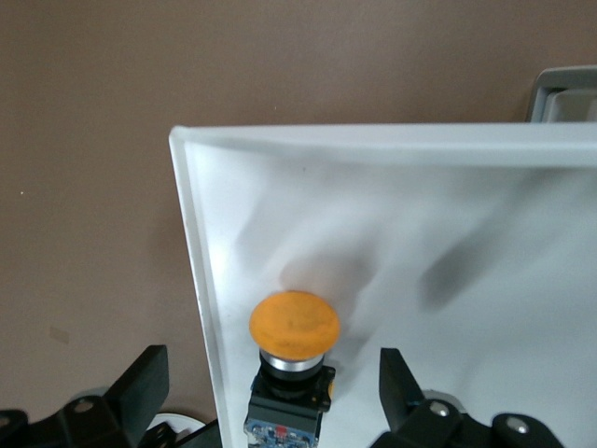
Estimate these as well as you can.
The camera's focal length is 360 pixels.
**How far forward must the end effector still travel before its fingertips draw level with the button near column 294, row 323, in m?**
0.007 m

